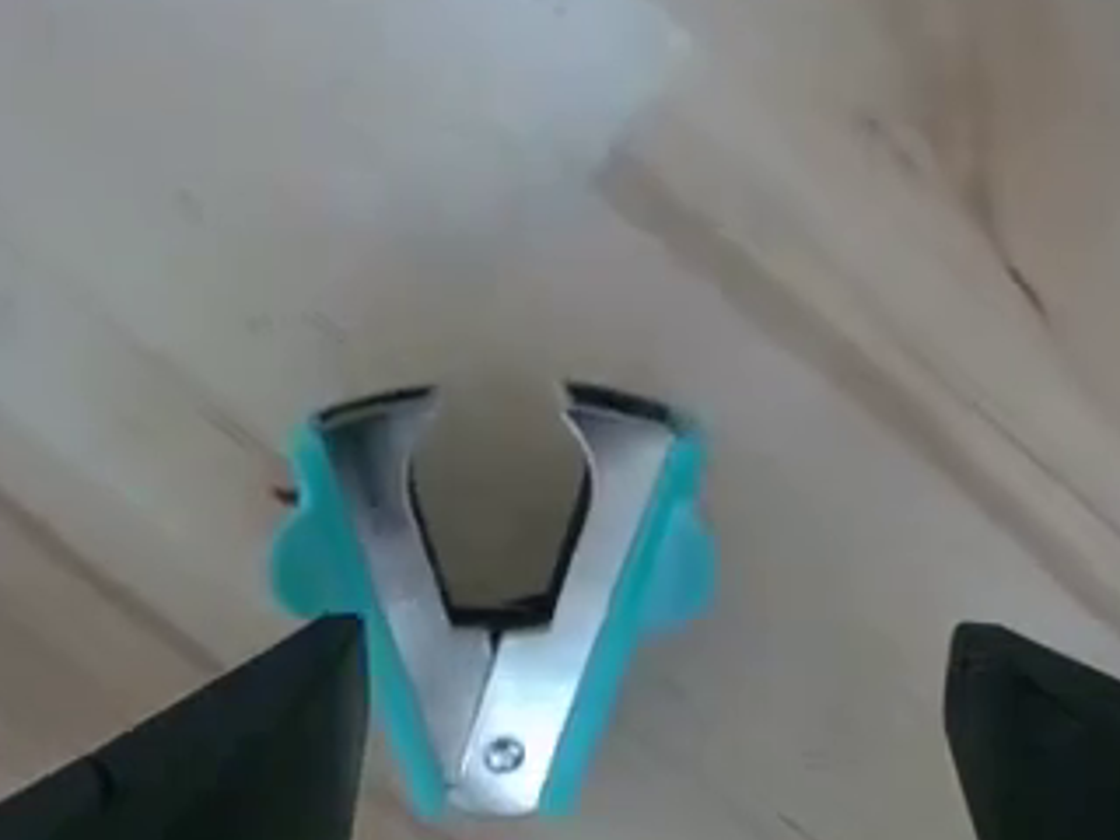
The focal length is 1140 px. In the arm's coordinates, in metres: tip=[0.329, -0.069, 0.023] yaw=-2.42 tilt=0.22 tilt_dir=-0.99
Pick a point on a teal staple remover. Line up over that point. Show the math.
Teal staple remover: pixel (530, 691)
Going straight down, the gripper lands at: (647, 615)
Offset right in the picture ≈ -0.013 m
Offset up in the picture ≈ -0.011 m
Picture right, in the arm's axes = (cos(yaw), sin(yaw)) = (cos(-2.42), sin(-2.42)) = (-0.751, -0.661)
Picture up, in the arm's axes = (-sin(yaw), cos(yaw)) = (0.661, -0.751)
Move = offset right × picture right + offset up × picture up = -0.013 × (-0.751, -0.661) + (-0.011) × (0.661, -0.751) = (0.002, 0.017) m
Goal = tip + move = (0.329, -0.069) + (0.002, 0.017) = (0.331, -0.052) m
Length of the move = √(0.002² + 0.017²) = 0.017 m
Already lined up (within 0.02 m)? 0.017 < 0.02, so yes
